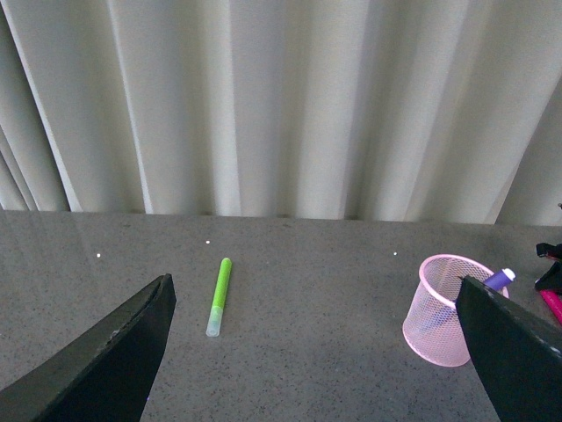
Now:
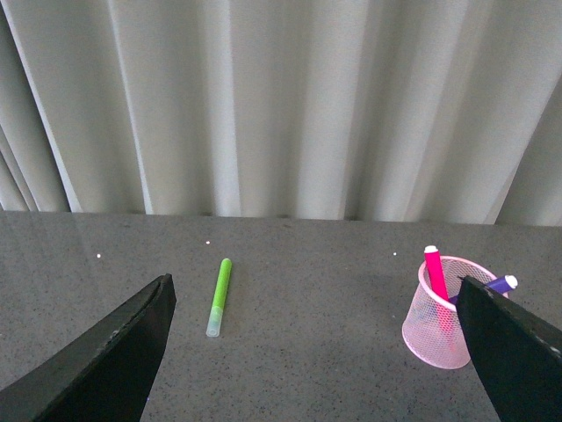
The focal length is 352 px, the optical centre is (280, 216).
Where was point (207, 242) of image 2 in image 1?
[207, 241]
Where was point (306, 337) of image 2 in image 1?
[307, 336]
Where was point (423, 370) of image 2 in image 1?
[424, 370]
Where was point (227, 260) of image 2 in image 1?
[227, 260]
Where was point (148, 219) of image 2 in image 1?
[148, 218]
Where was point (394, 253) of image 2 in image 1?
[395, 253]
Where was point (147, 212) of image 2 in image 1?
[147, 211]
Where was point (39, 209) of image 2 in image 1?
[39, 209]
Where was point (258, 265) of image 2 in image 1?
[258, 264]
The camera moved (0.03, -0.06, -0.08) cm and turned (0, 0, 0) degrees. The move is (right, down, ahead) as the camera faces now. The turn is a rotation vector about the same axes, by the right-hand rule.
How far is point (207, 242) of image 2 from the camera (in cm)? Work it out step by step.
Same point in image 1: (207, 241)
Lens distortion: small
Corrected for the turn = (207, 241) rotated by (0, 0, 0) degrees = (207, 241)
Disparity in y = 241 - 242 = -1 px, too small to triangulate
Estimated depth ≈ 58.0 cm
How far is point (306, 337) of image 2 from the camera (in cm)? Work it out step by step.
Same point in image 1: (307, 336)
Lens distortion: small
Corrected for the turn = (307, 336) rotated by (0, 0, 0) degrees = (307, 336)
Disparity in x = 307 - 306 = 1 px, too small to triangulate
Estimated depth ≈ 42.3 cm
